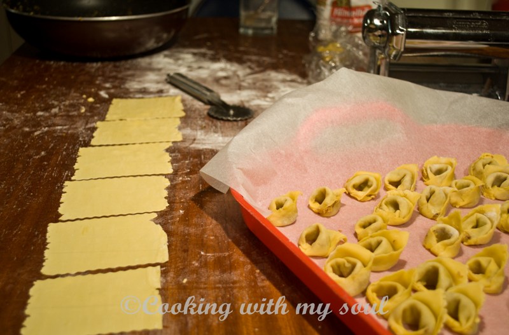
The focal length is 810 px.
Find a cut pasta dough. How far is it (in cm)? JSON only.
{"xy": [319, 240], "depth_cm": 55.4}
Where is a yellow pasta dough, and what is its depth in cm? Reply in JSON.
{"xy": [439, 274], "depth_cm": 52.7}
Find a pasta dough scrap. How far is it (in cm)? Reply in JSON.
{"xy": [104, 243], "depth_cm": 58.0}
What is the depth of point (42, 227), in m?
0.60
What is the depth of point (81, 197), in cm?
64.2
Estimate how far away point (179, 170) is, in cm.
69.3
